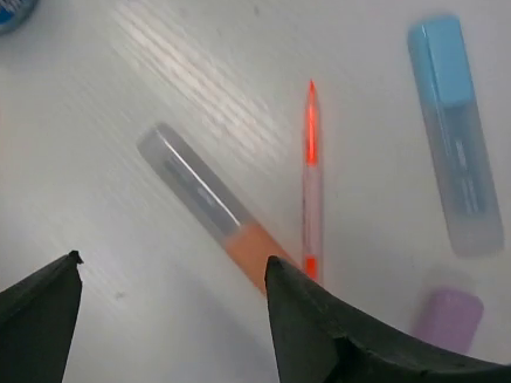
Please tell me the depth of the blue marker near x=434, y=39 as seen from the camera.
The depth is 22.1 cm.

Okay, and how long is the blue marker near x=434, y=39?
around 12.0 cm

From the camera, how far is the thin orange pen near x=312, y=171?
I'd estimate 24.8 cm.

